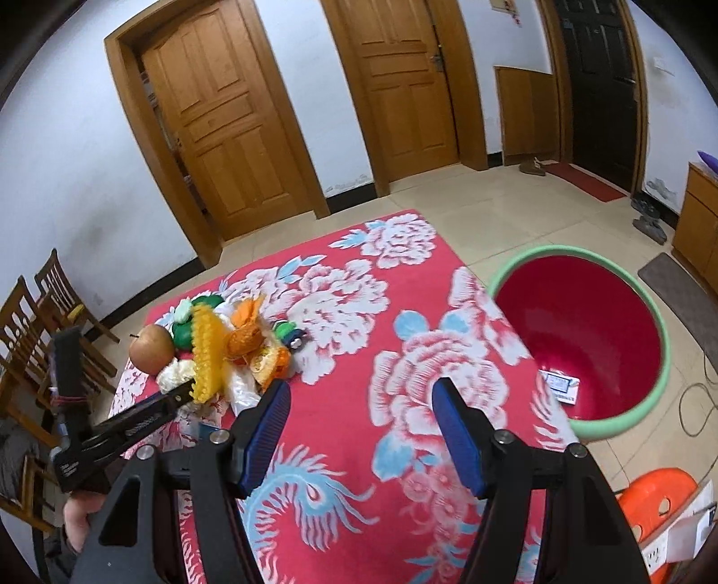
1. Need to know if point (451, 145) is further from the camera than point (156, 346).
yes
2. Tell me how far into the scene point (246, 184) sits, measured from the camera.
1.7 metres
3. depth check: point (458, 104) vs point (218, 499), which is farther
point (458, 104)
4. Distance of point (453, 102) from the lens?
1.6 metres
